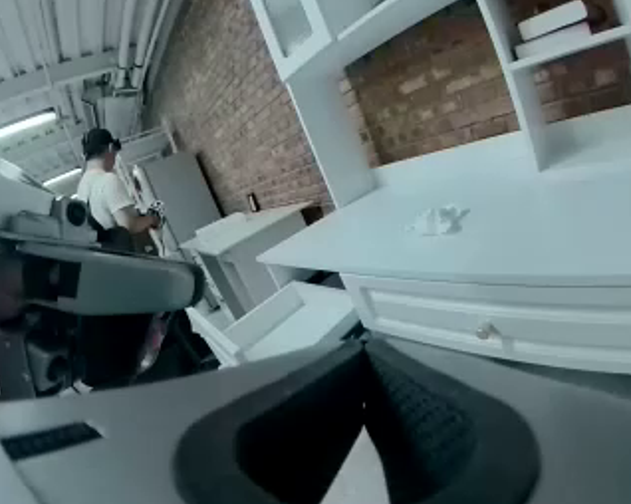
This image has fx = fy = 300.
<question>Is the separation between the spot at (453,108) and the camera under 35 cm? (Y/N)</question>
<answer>N.</answer>
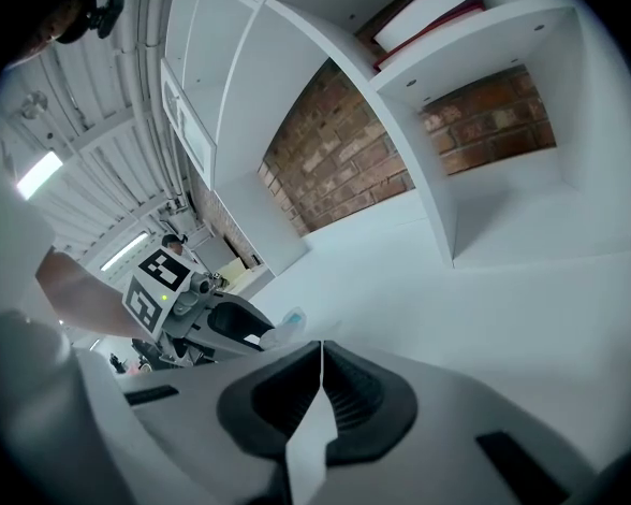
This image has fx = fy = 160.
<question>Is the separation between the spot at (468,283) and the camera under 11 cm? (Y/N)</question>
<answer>N.</answer>
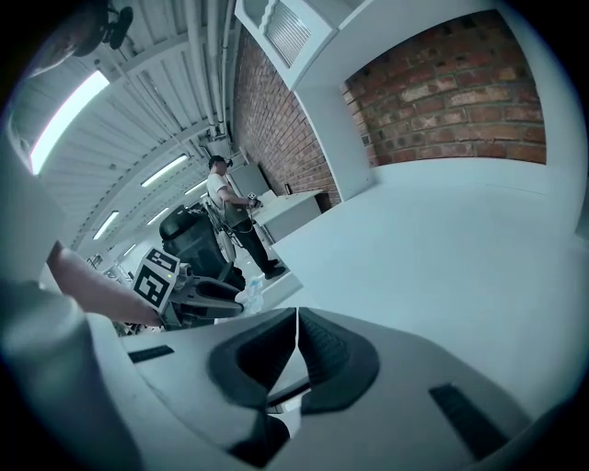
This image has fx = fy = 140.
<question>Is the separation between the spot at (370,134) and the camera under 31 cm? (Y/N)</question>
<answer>N.</answer>
